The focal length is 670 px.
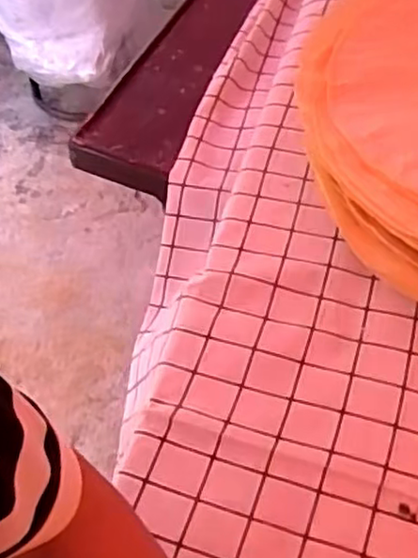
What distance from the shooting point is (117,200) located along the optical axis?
1.660 m

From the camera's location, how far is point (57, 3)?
152.8 cm

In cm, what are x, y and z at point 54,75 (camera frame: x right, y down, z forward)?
(-39.6, -52.1, 167.0)

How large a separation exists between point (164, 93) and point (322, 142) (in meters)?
0.286

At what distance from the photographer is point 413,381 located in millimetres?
557

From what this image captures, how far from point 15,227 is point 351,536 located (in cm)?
134.5

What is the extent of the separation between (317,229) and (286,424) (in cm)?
19.7

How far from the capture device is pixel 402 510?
20.08 inches

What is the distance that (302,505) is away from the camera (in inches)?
20.24

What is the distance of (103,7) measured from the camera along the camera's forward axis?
5.399 feet

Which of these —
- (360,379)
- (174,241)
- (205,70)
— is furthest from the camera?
(205,70)

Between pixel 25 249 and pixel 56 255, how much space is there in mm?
85

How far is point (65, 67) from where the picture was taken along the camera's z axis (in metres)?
1.646

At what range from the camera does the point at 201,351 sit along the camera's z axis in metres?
0.581

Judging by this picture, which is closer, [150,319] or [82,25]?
[150,319]

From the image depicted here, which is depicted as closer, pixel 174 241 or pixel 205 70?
pixel 174 241

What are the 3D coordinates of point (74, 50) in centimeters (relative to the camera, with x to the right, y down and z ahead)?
(-33.6, -57.3, 163.2)

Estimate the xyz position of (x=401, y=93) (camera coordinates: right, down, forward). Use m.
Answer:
(0.182, -0.176, 0.626)

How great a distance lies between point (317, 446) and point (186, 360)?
0.423 feet

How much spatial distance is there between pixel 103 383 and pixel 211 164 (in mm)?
786

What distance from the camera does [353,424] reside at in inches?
21.32

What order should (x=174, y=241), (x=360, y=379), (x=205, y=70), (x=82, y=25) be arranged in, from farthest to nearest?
(x=82, y=25) > (x=205, y=70) > (x=174, y=241) > (x=360, y=379)

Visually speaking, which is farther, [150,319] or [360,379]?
[150,319]
